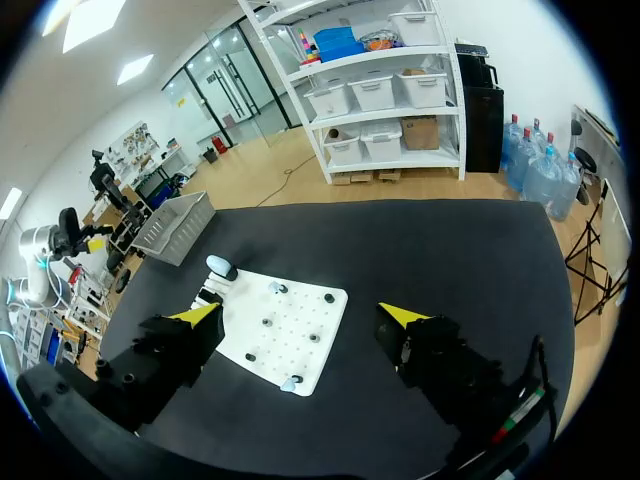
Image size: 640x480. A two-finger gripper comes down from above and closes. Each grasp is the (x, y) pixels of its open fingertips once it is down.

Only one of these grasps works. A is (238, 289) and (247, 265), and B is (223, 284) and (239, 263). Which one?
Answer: B

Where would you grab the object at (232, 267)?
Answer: [[219, 281], [229, 260]]

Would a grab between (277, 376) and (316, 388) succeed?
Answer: Yes

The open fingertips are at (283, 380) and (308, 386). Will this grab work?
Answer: Yes

